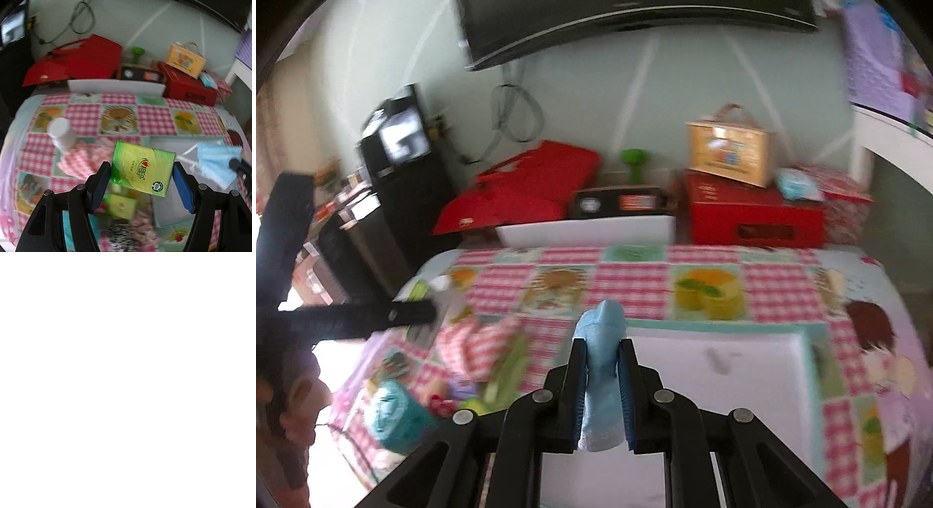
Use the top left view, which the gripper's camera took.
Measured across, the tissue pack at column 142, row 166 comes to 6.1 cm.
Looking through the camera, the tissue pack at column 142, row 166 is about 11.2 cm away.
